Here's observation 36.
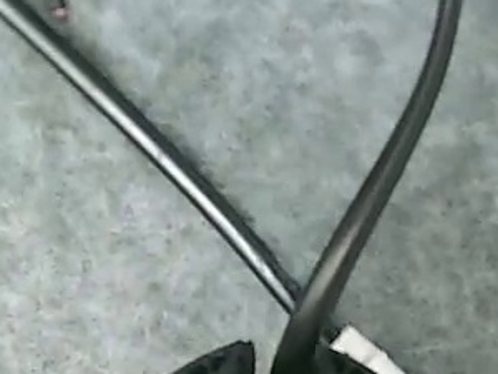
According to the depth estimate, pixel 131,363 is 15.4 cm from the camera.
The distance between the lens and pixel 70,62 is 15.2 cm.
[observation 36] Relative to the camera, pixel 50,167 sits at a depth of 15.6 cm.
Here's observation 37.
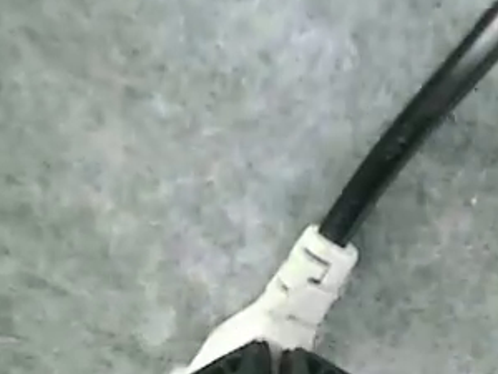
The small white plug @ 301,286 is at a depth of 13.3 cm.
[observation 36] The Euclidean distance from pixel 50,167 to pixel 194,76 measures 3.4 cm.
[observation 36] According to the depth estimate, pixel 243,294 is 15.2 cm from the camera.
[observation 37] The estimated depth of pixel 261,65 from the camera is 12.7 cm.
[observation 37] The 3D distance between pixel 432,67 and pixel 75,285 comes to 7.4 cm.
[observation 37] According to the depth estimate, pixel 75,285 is 13.9 cm from the camera.
